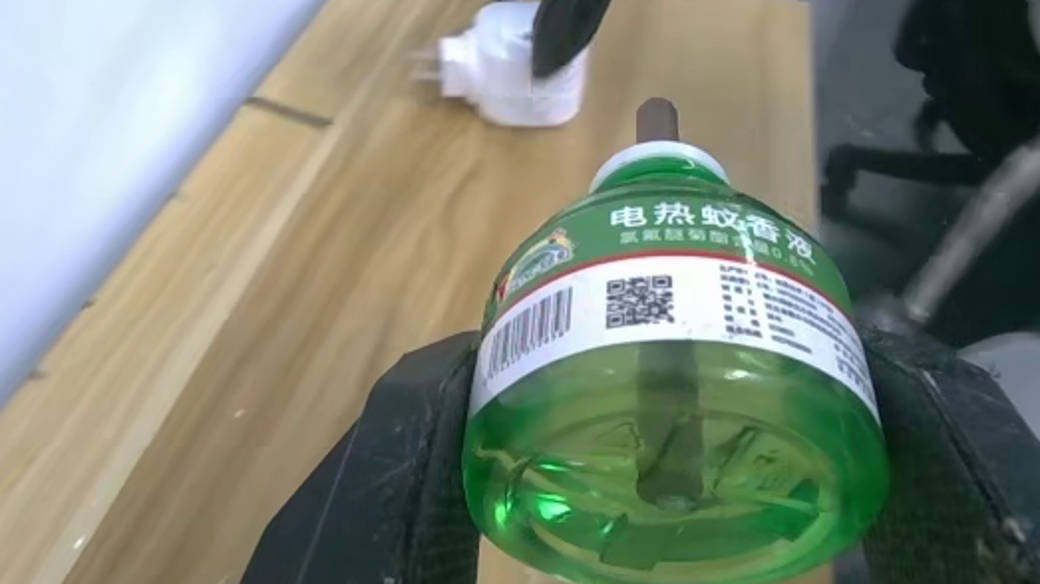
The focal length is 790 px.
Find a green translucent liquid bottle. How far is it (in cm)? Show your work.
Position in the image: (673, 438)
Edge pixels: (478, 367), (866, 367)
Apparent span = 866 − 478 = 388 px
Physical span ≈ 3.8 cm
Depth = focal length × physical span / apparent span = 790 × 3.8 / 388 = 7.7 cm
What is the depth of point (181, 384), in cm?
27.1
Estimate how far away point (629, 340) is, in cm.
6.9
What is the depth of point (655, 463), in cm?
7.4
